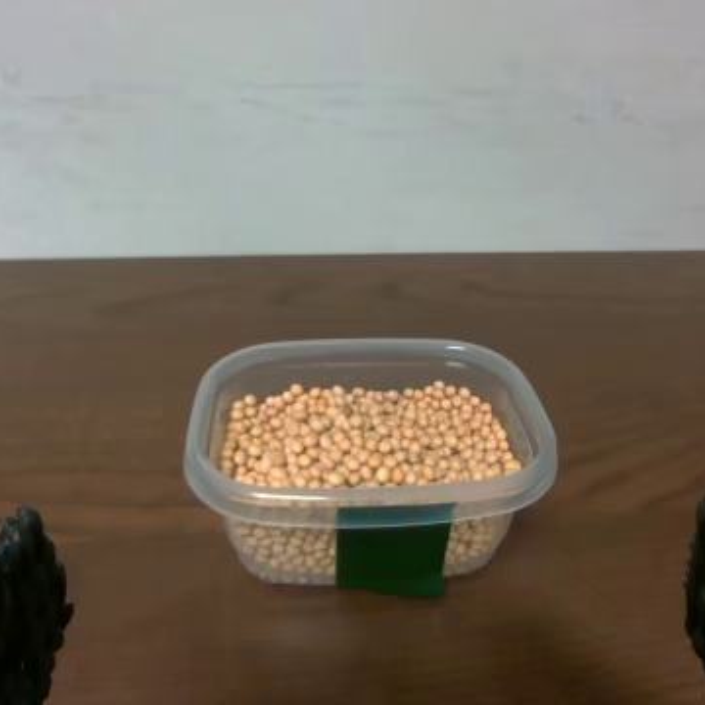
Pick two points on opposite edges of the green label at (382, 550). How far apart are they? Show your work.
Real size ~ 4.6 cm
Opposite edges: (337, 550), (445, 550)
Apparent size = 445 - 337 = 108 px
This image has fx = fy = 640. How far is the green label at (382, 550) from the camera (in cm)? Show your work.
Depth = focal length * real size / apparent size = 640 * 4.6 / 108 = 27.3 cm
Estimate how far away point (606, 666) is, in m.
0.259
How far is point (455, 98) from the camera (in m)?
0.560
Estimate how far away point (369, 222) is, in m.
0.609
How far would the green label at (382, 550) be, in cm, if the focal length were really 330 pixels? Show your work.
Depth = focal length * real size / apparent size = 330 * 4.6 / 108 = 14.1 cm
